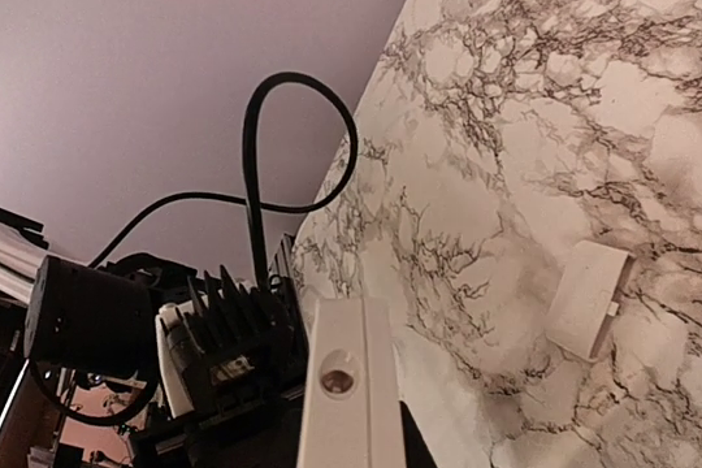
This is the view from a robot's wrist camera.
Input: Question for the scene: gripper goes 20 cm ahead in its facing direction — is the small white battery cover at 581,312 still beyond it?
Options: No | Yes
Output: No
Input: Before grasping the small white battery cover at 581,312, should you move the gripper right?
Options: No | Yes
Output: Yes
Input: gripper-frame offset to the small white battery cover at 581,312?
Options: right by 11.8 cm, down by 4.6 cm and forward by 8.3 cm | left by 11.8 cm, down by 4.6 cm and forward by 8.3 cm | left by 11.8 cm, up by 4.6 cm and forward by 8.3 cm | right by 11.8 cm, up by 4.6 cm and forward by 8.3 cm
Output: right by 11.8 cm, down by 4.6 cm and forward by 8.3 cm
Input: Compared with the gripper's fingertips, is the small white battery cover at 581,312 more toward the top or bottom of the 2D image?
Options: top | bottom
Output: top
